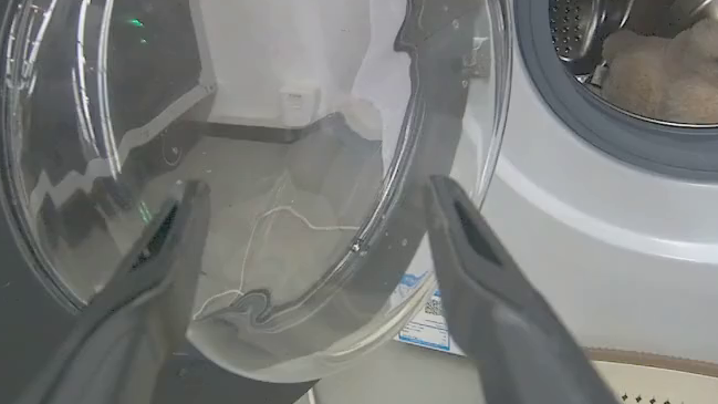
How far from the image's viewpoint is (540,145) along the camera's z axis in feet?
1.811

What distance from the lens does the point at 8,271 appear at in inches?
8.91

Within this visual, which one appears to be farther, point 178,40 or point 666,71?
point 666,71

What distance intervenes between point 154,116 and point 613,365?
52.3 cm

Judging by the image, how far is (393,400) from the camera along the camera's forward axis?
0.724 m

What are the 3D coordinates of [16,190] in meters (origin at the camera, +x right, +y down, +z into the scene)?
(-0.144, -0.004, 0.218)

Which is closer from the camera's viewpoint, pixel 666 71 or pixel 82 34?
pixel 82 34

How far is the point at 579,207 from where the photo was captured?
0.572 metres

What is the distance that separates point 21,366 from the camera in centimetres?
24.3

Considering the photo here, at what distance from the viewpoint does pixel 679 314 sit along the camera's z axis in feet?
1.915

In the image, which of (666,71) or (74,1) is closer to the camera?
(74,1)

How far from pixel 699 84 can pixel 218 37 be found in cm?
58.8

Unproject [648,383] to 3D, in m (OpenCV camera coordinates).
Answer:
(0.289, 0.181, 0.569)

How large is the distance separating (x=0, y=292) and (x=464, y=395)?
0.609 meters

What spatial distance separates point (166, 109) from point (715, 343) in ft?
1.991

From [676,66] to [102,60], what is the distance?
654 millimetres

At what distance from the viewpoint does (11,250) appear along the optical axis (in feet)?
0.735

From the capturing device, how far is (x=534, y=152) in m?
0.558

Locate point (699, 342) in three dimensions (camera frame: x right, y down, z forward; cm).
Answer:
(35.6, 14.7, 59.3)

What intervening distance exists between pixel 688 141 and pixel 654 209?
0.074 meters

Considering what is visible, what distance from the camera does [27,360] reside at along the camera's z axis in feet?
0.802
